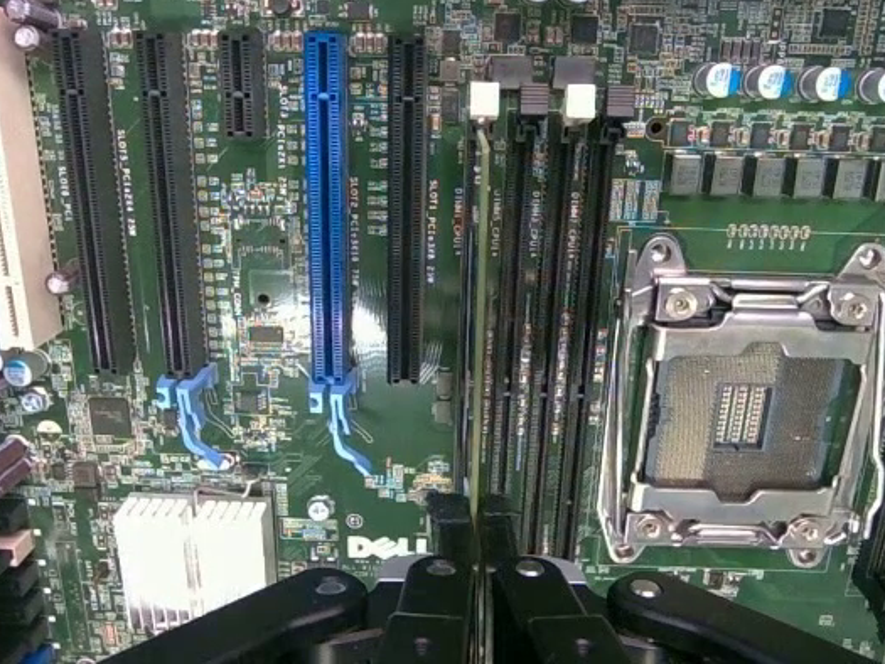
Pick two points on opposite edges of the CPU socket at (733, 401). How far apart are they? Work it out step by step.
Actual size ≈ 7.6 cm
Opposite edges: (607, 396), (881, 409)
Size in pixels = √((881 - 607)² + (409 - 396)²) = 274 px
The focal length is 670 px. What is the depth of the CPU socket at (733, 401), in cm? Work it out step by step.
Distance = focal length · actual size / size in pixels = 670 · 7.6 / 274 = 18.6 cm
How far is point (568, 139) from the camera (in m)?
0.161
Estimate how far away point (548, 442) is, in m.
0.193
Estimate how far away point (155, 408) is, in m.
0.194
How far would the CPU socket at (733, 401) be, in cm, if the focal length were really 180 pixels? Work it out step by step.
Distance = focal length · actual size / size in pixels = 180 · 7.6 / 274 = 5.0 cm
